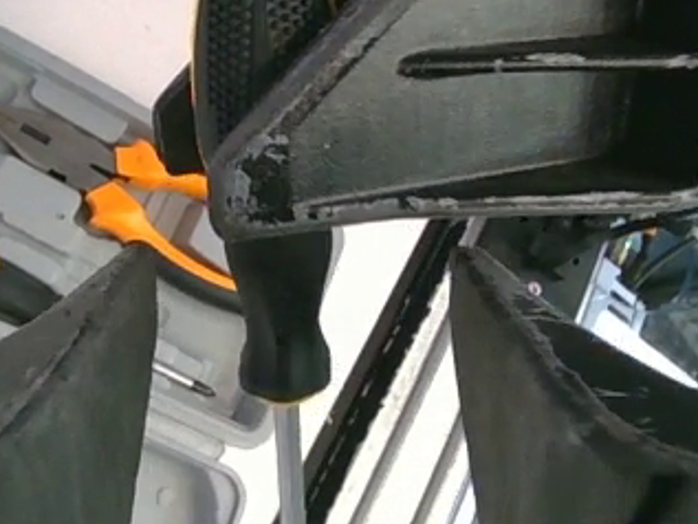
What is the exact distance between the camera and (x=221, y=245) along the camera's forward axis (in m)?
0.397

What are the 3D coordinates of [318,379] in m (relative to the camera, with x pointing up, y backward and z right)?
(-0.020, -0.154, -0.006)

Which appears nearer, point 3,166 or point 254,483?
point 3,166

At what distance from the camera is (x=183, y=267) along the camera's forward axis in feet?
1.252

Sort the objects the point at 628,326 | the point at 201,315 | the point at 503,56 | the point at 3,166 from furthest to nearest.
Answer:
1. the point at 628,326
2. the point at 201,315
3. the point at 3,166
4. the point at 503,56

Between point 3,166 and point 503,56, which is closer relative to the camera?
point 503,56

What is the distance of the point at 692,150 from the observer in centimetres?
13.8

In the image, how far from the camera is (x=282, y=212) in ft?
0.418

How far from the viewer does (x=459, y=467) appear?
45.2cm

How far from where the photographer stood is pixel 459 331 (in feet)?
0.464

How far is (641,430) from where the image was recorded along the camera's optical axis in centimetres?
7.5

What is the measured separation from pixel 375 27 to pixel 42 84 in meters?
0.295

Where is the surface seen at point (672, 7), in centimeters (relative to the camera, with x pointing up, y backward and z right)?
(4.0, -13.3, 5.1)

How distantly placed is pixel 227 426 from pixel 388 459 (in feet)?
0.308

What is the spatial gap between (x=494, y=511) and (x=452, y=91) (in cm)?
6.0

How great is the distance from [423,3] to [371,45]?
0.010 metres

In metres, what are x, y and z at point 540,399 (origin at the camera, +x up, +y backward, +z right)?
(-0.014, -0.092, 0.020)

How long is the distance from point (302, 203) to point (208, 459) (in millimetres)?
267

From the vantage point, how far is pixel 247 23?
0.399ft

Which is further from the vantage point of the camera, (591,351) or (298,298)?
(298,298)

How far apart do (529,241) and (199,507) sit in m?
0.238

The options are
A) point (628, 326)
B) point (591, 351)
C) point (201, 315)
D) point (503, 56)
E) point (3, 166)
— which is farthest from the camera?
point (628, 326)

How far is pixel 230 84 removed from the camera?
125 mm
